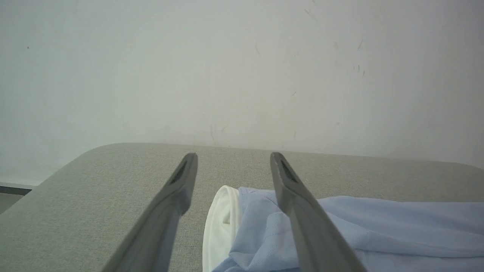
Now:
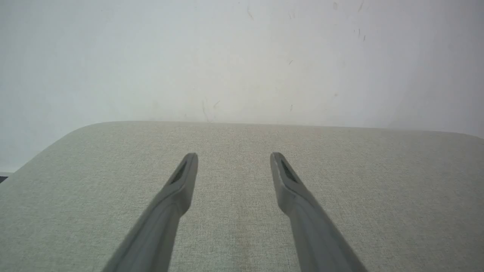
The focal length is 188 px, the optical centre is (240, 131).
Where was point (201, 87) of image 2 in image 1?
[210, 113]
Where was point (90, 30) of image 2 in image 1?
[113, 59]
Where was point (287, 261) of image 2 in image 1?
out of view
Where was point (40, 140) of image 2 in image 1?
[55, 155]
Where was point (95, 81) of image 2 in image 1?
[113, 104]
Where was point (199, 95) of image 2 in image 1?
[207, 119]
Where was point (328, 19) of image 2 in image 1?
[329, 55]
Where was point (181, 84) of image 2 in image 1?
[192, 109]
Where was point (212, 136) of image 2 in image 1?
[219, 162]
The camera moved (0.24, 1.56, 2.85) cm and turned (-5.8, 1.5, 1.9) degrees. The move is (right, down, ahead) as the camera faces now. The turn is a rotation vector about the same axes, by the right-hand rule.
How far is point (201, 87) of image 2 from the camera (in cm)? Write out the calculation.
In image 1: (210, 113)
Lens distortion: small
With the camera's turn undone = (210, 113) rotated by (5.8, -1.5, -1.9) degrees = (204, 95)
Parallax in y = 95 - 87 = 8 px, too small to triangulate
Depth by eye: about 54.8 cm
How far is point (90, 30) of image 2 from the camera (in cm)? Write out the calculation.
In image 1: (113, 59)
Lens distortion: too large to triangulate
Depth by eye: about 46.4 cm
